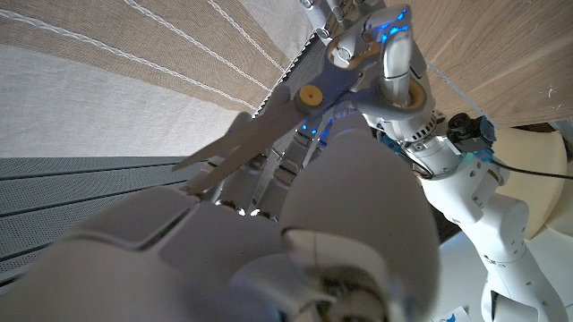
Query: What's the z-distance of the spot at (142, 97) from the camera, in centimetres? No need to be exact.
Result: Maybe 59cm.
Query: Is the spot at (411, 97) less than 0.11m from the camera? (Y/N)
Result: N
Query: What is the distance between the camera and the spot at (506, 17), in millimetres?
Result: 283mm, roughly.
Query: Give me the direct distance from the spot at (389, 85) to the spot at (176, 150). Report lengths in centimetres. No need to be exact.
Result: That's roughly 90cm.
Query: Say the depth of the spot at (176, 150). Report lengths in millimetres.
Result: It's about 849mm away.
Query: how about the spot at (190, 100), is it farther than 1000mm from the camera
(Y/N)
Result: N
